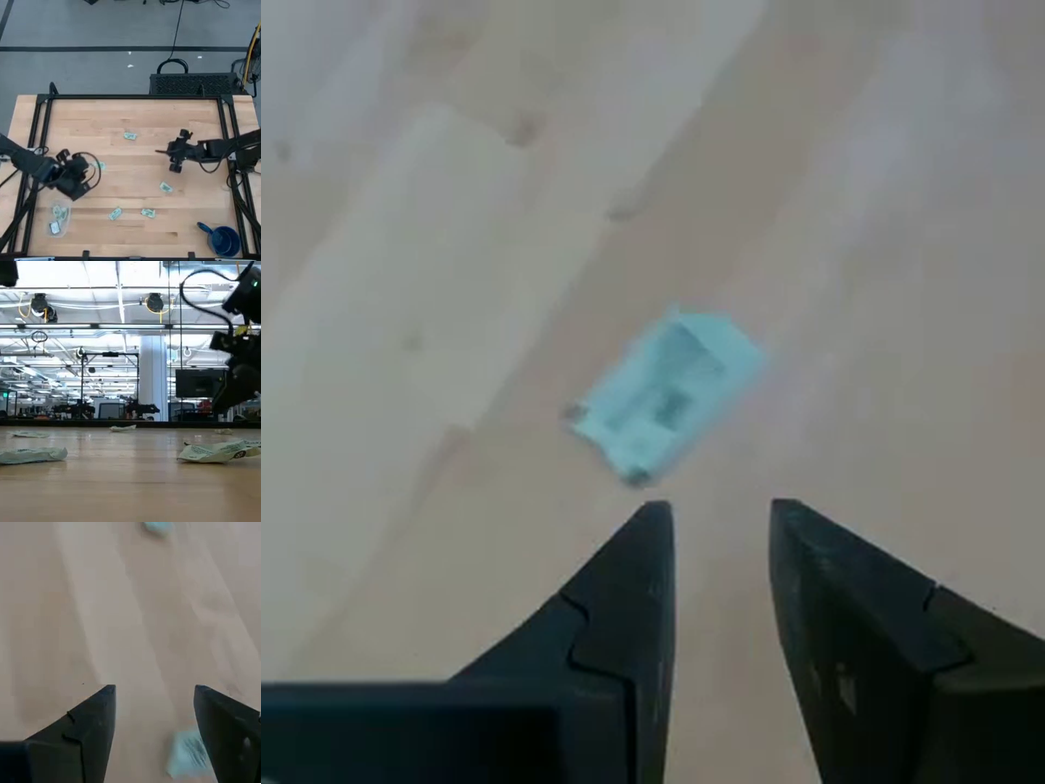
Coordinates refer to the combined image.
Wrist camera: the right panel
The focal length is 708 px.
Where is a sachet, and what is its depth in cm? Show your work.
Pixel: (662, 401)
Edges: (603, 456), (730, 323)
Span in pixels = sqrt((730 - 603)^2 + (456 - 323)^2) = 184 px
True span: about 5.9 cm
Depth = focal length * true span / span in pixels = 708 * 5.9 / 184 = 22.7 cm
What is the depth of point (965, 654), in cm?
6.1
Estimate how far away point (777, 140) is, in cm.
24.4
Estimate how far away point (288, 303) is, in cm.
25.5
